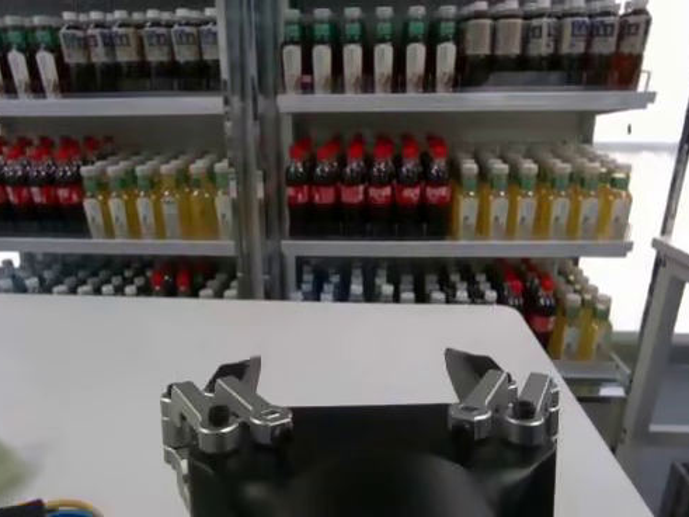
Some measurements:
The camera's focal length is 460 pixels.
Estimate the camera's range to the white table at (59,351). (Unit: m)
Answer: 0.550
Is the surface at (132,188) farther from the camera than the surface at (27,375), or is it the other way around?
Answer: surface at (132,188)
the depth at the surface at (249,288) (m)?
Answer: 1.159
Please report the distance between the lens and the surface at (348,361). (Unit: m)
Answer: 0.530
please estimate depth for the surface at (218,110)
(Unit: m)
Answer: 1.112
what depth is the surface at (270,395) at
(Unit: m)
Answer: 0.471
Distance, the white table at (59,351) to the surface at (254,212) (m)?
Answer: 0.588
